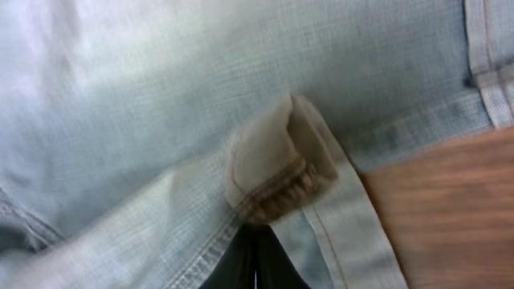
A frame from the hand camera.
gripper-frame offset to the denim near <138, 77> = Left by 0.07 m / up by 0.04 m / forward by 0.10 m
